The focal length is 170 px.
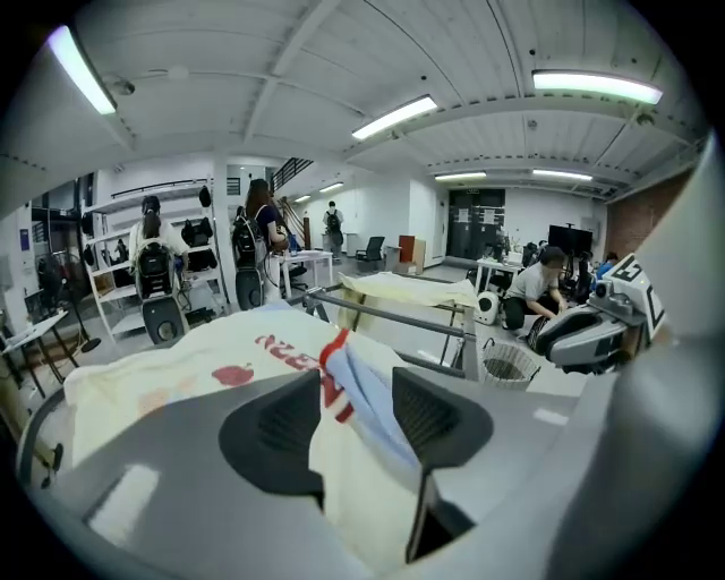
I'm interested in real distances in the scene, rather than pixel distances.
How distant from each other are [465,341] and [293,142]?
386.5 centimetres

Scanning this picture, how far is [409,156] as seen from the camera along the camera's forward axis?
3300 millimetres

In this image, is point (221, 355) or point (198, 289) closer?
point (221, 355)

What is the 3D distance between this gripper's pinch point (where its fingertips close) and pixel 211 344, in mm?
276

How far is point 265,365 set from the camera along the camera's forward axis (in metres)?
0.207

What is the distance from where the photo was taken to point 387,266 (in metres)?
4.124

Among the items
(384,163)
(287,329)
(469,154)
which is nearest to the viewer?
(287,329)

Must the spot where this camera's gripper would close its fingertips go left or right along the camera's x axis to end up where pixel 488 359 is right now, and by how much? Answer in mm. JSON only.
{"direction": "right", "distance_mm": 916}

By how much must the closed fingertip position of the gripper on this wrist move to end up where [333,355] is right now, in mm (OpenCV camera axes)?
(-41, 43, 118)

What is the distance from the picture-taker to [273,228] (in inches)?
56.25

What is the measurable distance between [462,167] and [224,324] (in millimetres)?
4952

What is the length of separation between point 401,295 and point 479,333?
6.255 ft

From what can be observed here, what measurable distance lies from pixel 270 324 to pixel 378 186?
192.50 inches

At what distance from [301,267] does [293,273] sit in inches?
6.88

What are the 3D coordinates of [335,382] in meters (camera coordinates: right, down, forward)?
(-0.026, 0.116, 0.190)

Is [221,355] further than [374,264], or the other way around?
[374,264]

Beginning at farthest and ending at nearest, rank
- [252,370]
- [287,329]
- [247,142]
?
[247,142] > [287,329] > [252,370]

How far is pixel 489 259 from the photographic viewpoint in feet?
6.859

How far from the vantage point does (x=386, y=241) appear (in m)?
4.493

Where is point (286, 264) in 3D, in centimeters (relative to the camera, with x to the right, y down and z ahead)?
(-92.3, -28.5, 212.0)

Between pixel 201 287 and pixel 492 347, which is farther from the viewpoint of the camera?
pixel 201 287

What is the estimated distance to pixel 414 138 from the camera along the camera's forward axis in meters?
2.501

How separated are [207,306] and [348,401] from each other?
6.095ft

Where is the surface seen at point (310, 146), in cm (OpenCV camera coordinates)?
(-90.9, -276.7, 276.5)

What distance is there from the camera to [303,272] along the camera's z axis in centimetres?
297.2

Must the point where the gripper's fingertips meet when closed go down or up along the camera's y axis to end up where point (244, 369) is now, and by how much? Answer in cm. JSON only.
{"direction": "down", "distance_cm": 5.9}

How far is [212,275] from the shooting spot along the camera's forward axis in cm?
193.7
